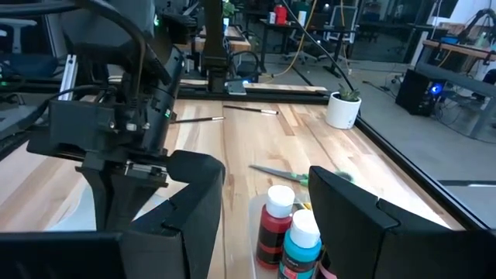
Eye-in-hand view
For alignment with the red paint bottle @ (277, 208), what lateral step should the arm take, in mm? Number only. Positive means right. 18
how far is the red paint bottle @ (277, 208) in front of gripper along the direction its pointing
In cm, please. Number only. 10.7
